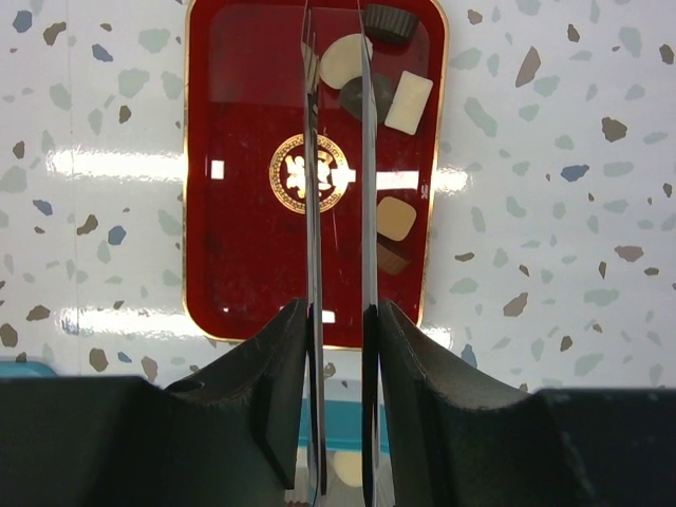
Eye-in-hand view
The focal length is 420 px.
**Question:** In the direction the gripper is pointing, how far off is the small dark brown chocolate at (393, 25)? Round it. Tell me briefly.
**Answer:** About 20cm.

**Question:** Please estimate how far the gold emblem lies ahead of the gripper tips along its pointing axis. Round it. Tell me briefly.
**Answer:** Looks like 16cm.

**Question:** Is the small dark brown chocolate at (393, 25) sitting left or right of the fingertips? Answer in a sentence.
**Answer:** The answer is right.

**Question:** how much left or right till im lined up with the gold emblem
Round it. Tell me briefly.
**Answer:** From here, 4cm to the left.

